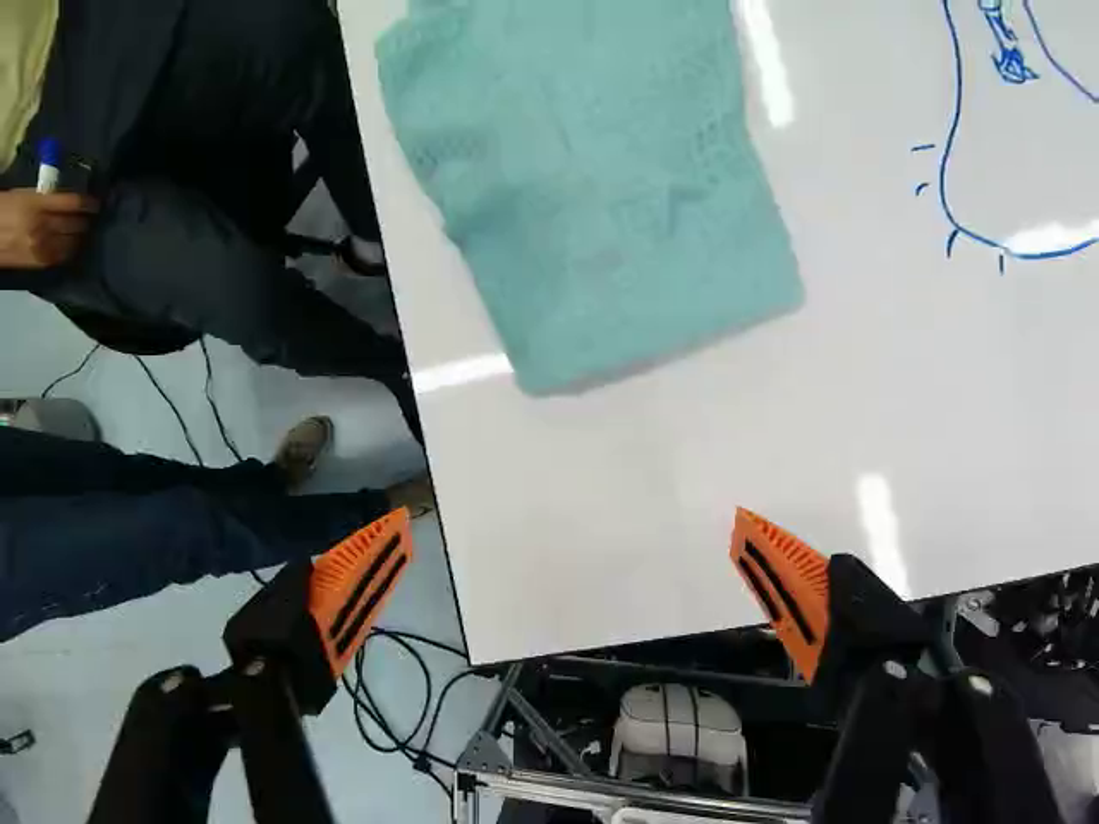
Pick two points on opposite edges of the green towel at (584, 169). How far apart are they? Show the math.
Real size: about 16.5 cm
Edge pixels: (439, 208), (745, 127)
Size in pixels = sqrt((745 - 439)^2 + (208 - 127)^2) = 317 px
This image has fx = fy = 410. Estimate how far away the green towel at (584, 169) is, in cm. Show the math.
Depth = focal length * real size / size in pixels = 410 * 16.5 / 317 = 21.3 cm
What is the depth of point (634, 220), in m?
0.21
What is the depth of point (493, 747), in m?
0.49
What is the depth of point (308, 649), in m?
0.11
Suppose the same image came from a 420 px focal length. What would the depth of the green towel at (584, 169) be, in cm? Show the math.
Depth = focal length * real size / size in pixels = 420 * 16.5 / 317 = 21.9 cm
